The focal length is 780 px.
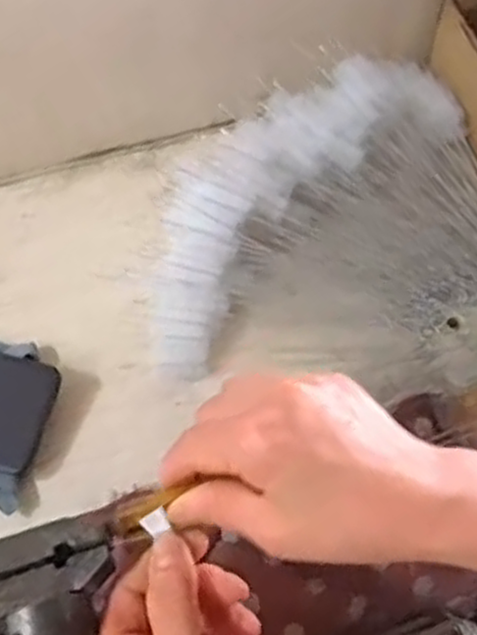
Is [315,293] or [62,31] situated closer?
[62,31]

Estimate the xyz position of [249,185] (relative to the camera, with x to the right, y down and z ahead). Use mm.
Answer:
(8, -99, 577)

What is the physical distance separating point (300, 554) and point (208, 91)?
40.5 centimetres

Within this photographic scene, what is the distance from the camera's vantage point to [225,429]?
1.059ft

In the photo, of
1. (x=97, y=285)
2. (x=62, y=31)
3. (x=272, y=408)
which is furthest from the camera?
(x=97, y=285)

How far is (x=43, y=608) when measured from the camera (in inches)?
13.05

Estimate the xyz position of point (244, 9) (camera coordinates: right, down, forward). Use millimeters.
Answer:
(5, -237, 591)

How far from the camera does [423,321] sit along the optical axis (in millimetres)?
587

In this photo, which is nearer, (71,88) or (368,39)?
(71,88)

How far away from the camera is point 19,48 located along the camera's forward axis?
0.54 meters

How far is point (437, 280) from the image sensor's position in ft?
1.95

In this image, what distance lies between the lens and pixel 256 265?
584 millimetres

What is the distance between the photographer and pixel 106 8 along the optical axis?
52.3 cm

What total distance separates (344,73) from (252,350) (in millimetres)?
242

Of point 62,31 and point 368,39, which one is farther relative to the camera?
point 368,39

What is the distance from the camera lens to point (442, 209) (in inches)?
24.00

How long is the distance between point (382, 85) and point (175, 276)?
0.767 ft

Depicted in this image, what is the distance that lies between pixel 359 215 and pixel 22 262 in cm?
26.9

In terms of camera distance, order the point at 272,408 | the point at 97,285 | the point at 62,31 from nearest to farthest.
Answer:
the point at 272,408 → the point at 62,31 → the point at 97,285

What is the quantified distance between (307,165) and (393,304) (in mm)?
126

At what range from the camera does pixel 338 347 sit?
58.0 centimetres

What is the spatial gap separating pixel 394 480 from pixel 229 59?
410 mm

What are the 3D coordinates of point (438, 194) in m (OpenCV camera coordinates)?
(0.158, -0.097, 0.614)
